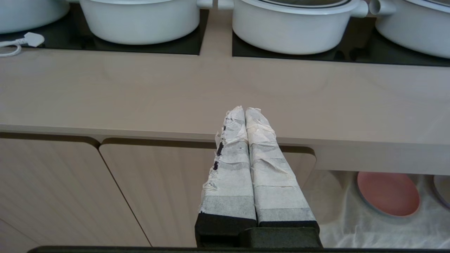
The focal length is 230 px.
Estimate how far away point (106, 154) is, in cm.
42.7
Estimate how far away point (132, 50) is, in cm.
57.9
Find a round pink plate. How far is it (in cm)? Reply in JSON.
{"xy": [387, 193], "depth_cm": 78.4}
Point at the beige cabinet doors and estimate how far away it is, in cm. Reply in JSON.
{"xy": [158, 189], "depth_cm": 50.9}
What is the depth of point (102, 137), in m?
0.410
